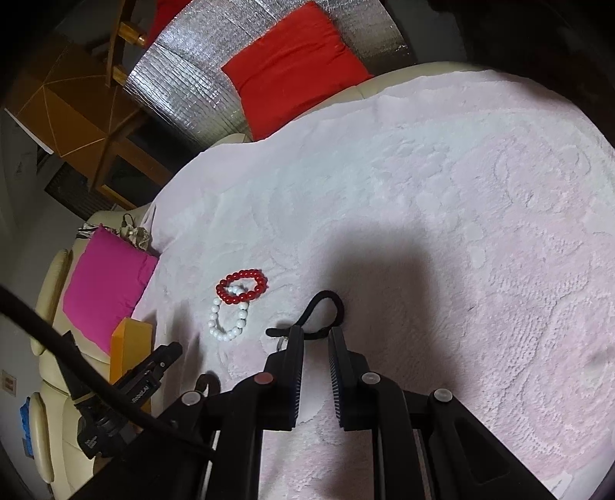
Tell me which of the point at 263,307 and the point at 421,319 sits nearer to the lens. The point at 421,319
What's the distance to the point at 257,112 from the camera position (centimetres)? Approx. 59.6 cm
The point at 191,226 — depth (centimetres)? Approx. 54.5 cm
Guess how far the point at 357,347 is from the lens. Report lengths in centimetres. Approx. 16.3 cm
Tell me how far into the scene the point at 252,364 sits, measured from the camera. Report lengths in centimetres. Approx. 20.7 cm
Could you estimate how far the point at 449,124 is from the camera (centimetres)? Approx. 19.6 cm
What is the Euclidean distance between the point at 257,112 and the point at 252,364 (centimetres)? Approx. 70.5 cm
